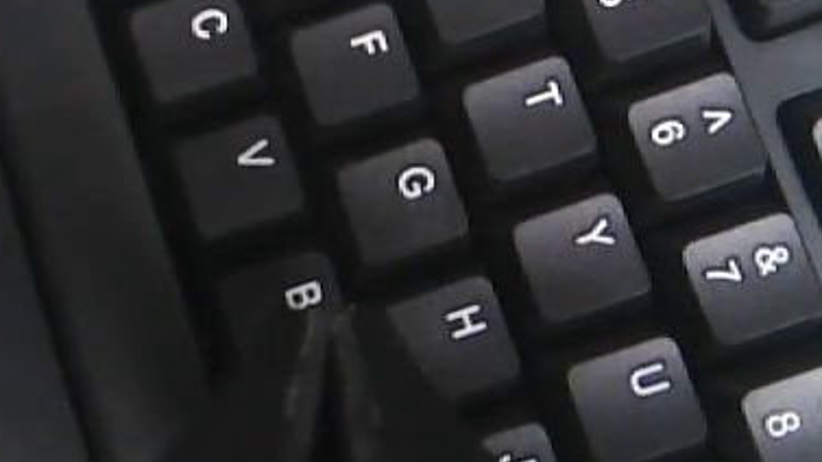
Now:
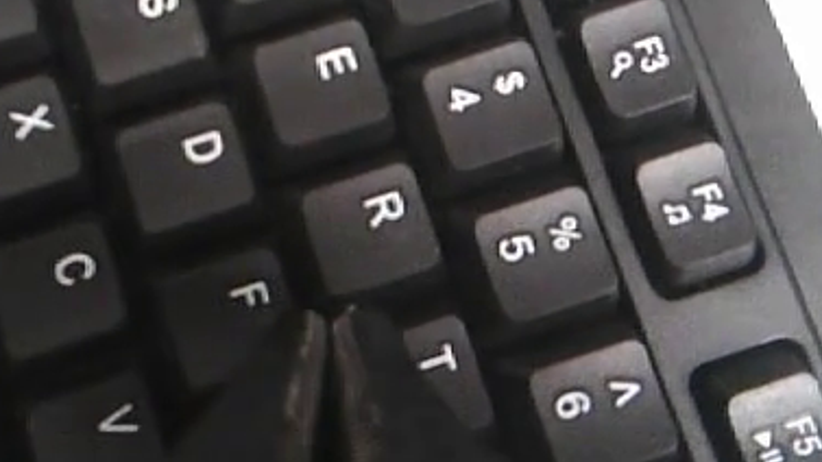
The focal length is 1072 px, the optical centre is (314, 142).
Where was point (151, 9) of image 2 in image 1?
out of view
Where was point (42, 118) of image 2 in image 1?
out of view
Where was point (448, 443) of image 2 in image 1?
on the gripper
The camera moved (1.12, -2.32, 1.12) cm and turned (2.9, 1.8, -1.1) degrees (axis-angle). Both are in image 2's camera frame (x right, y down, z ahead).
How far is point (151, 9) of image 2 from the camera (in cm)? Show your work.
In image 1: out of view, so can't triangulate
Estimated depth ≈ 13.2 cm
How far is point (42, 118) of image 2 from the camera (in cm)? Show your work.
In image 1: out of view, so can't triangulate
Estimated depth ≈ 13.0 cm
